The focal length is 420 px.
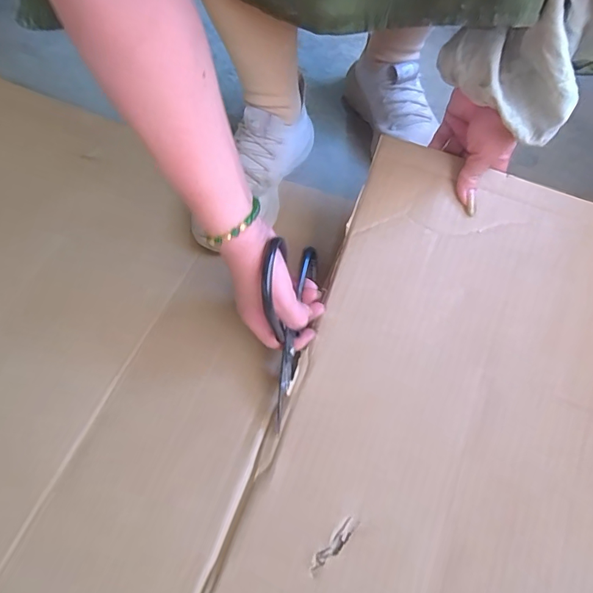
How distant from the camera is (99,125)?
68.6cm

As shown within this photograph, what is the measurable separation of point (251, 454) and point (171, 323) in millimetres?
170

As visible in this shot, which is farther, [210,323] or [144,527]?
[210,323]

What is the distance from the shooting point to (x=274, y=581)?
1.145 feet

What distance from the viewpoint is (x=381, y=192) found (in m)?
0.439

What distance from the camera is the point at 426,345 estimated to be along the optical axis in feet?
1.371

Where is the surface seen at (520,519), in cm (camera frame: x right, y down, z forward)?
(19.5, 19.4, 36.8)

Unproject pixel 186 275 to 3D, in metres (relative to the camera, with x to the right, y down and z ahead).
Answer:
(-0.132, -0.025, 0.508)

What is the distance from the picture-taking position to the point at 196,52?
0.269m

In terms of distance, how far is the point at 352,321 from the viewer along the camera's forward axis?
1.400ft

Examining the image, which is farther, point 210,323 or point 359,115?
point 359,115

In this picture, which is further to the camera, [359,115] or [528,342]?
[359,115]

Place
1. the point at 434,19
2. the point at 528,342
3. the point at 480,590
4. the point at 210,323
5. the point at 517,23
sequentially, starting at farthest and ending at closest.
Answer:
the point at 210,323, the point at 528,342, the point at 480,590, the point at 434,19, the point at 517,23

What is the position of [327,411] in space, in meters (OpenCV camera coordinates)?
(0.030, 0.110, 0.406)

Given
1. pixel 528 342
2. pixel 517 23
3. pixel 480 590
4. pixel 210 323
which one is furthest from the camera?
pixel 210 323

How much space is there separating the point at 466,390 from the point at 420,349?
57 millimetres

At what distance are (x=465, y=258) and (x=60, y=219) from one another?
530 millimetres

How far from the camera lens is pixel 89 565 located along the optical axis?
0.367m

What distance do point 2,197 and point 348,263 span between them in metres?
0.517

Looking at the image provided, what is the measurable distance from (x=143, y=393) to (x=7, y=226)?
1.188 feet

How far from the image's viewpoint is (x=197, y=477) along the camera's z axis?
0.386m

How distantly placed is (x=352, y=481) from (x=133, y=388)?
23.5cm

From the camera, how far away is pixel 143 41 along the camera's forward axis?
235mm
